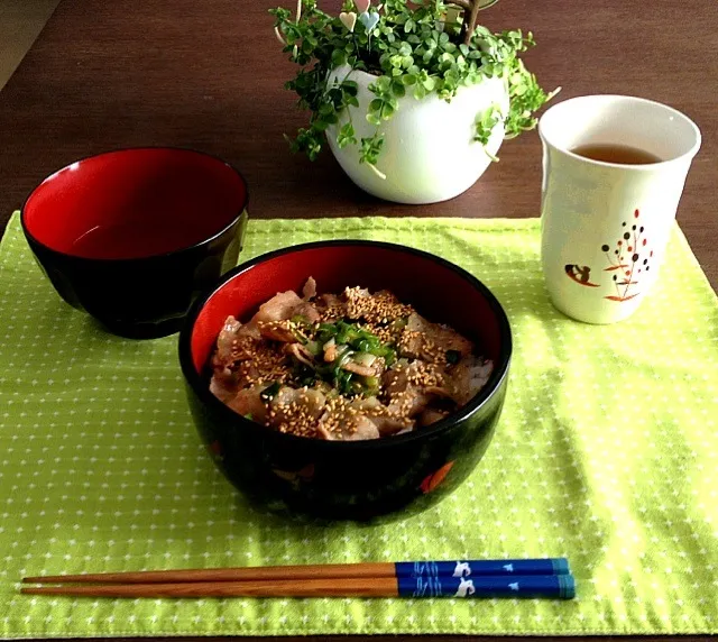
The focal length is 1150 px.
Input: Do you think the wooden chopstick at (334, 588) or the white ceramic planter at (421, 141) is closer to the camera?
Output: the wooden chopstick
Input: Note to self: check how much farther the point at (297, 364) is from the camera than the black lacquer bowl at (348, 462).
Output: 3.2 inches
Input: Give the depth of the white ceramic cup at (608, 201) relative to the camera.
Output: 22.8 inches
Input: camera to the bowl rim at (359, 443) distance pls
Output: 17.8 inches
